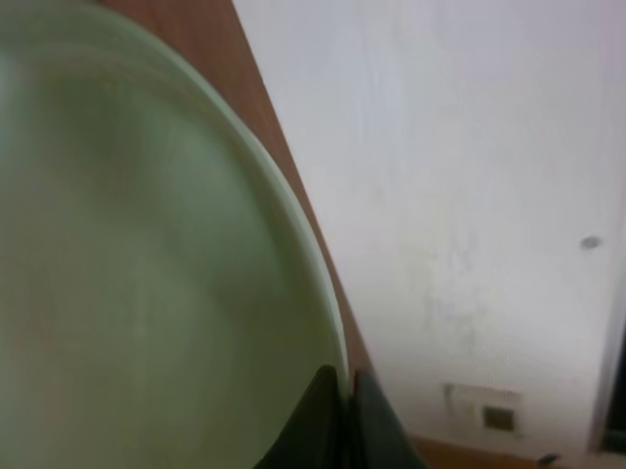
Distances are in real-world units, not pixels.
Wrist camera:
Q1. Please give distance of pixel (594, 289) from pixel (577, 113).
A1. 243 millimetres or so.

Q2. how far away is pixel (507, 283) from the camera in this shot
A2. Maybe 545 millimetres.

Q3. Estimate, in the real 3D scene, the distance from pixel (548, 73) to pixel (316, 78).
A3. Roughly 228 millimetres in a straight line.

